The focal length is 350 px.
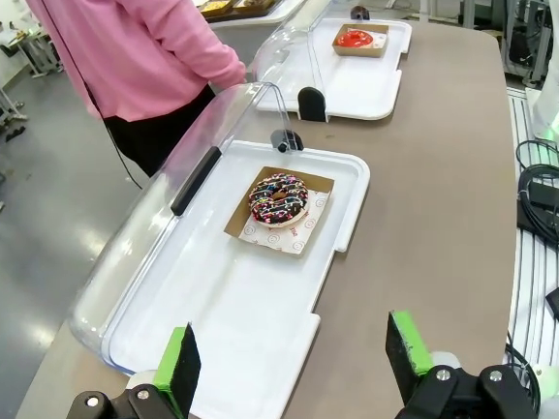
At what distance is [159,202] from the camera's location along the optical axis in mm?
375

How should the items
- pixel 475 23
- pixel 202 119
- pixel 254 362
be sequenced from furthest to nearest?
pixel 475 23 > pixel 202 119 > pixel 254 362

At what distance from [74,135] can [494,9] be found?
11.705 feet

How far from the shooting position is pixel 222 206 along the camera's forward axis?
592 mm

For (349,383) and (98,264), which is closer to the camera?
(98,264)

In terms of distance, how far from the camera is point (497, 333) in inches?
15.02

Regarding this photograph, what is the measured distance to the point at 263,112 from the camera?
53.5 cm

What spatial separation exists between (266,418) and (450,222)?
383 mm

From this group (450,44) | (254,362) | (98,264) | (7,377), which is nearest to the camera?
(98,264)

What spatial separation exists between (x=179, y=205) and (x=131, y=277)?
90 mm

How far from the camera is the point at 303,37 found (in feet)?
1.895

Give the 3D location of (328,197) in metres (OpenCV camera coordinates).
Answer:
(0.076, -0.018, 0.538)

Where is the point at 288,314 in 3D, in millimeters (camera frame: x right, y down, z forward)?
(12, 139, 452)

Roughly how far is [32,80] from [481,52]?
577.0 centimetres

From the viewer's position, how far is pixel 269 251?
1.688 feet

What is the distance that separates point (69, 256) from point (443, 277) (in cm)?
208.3

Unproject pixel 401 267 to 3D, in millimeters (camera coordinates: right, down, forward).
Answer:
(172, 81, 470)

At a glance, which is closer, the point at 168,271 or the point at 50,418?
the point at 168,271

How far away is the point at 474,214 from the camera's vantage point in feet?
1.619

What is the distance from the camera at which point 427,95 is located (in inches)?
26.76

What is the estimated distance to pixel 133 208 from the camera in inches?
15.45

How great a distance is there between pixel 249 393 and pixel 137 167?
82.56 inches

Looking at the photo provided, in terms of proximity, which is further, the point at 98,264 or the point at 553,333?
the point at 553,333
